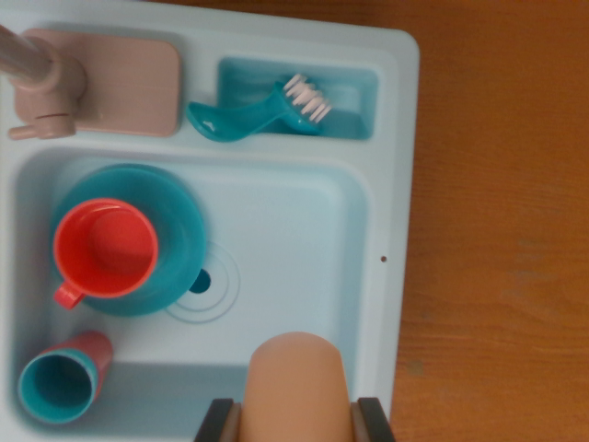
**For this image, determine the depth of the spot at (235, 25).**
0.311 metres.

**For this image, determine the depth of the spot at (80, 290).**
0.334 metres.

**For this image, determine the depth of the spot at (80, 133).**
0.305 metres.

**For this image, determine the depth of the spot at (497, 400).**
0.460 metres.

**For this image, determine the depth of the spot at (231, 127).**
0.311 metres.

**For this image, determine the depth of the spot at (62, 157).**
0.341 metres.

